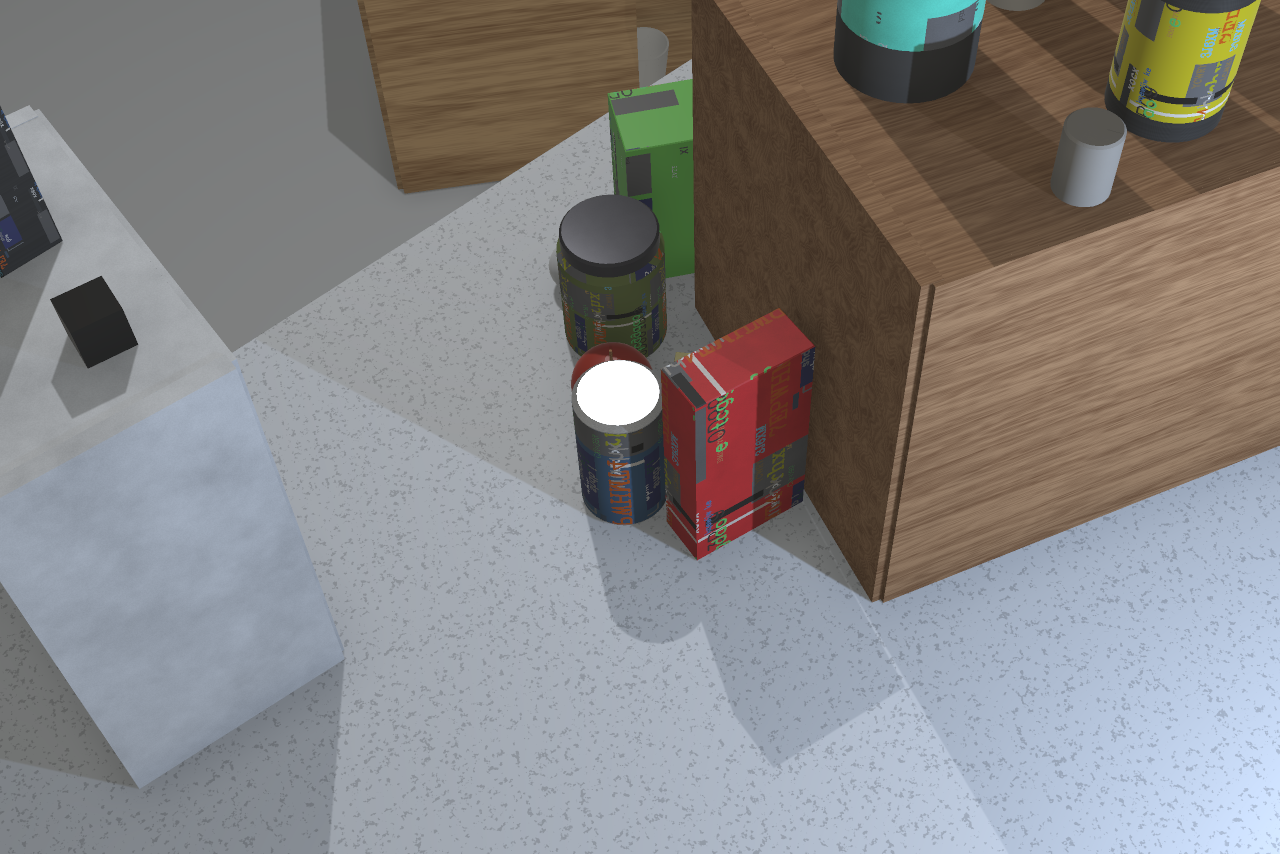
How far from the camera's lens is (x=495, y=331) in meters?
1.31

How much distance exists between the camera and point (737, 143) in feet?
3.56

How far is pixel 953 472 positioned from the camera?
104.3 cm

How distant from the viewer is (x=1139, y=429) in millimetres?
1104

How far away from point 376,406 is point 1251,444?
26.52 inches

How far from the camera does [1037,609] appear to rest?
1.14 metres

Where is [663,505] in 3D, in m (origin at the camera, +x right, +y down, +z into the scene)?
(0.018, 0.059, 1.199)

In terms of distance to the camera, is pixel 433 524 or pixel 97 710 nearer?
pixel 97 710

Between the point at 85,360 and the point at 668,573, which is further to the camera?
the point at 668,573

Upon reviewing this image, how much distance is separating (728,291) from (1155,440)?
0.33 metres

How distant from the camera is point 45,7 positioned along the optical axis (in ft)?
9.26

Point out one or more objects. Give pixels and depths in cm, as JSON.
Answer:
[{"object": "box", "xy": [736, 431], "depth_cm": 107.6}, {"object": "cylinder", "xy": [1088, 156], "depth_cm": 88.0}]

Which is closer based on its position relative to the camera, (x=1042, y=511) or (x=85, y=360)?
(x=85, y=360)

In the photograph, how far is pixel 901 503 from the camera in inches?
41.20

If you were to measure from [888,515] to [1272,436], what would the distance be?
1.132 feet

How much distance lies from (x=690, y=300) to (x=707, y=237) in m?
0.11

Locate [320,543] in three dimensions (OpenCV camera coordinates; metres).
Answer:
(-0.239, 0.087, 1.194)

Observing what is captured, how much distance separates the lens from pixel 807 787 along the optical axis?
106.2 cm
